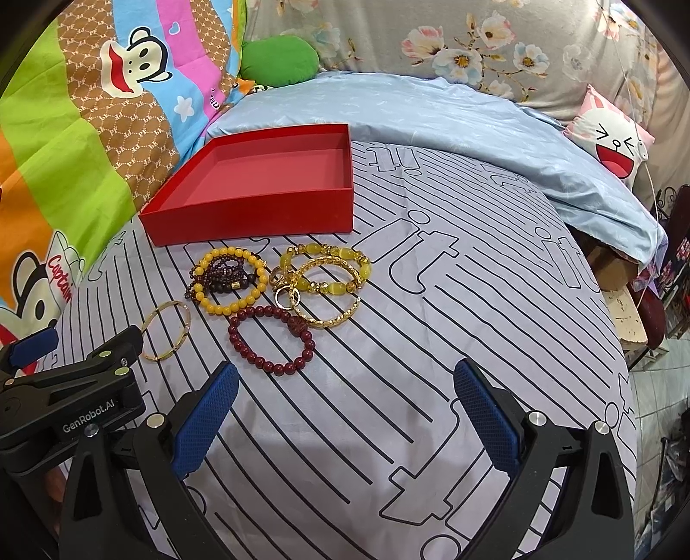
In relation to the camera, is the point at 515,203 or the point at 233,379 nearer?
the point at 233,379

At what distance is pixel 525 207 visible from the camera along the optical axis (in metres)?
0.315

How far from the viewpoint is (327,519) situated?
0.371 ft

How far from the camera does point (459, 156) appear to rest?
41.1 cm

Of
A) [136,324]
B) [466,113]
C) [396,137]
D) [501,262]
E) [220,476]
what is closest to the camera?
[220,476]

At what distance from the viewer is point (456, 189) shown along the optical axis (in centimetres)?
33.1

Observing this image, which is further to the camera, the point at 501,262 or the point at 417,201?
the point at 417,201

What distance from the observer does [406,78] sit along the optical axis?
32.70 inches

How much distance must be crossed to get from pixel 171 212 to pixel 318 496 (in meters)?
0.286

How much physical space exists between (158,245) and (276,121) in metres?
0.351

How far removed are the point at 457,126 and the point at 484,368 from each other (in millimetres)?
512

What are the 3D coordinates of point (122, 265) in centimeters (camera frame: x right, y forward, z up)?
(-27.8, 24.6, 3.1)

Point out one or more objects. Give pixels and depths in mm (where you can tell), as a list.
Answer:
- light blue blanket (431, 112): 513 mm
- thin gold bangle (166, 330)
- empty red box (259, 216): 246 mm
- yellow bead bracelet (231, 280)
- dark red bead bracelet (272, 338)
- cartoon-face pillow (612, 138)

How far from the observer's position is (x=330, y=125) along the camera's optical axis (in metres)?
0.381

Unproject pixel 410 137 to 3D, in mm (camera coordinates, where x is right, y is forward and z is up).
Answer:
(116, 418, 278)

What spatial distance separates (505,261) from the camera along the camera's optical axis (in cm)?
24.2

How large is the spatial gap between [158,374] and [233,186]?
0.278m

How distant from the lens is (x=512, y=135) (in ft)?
1.593
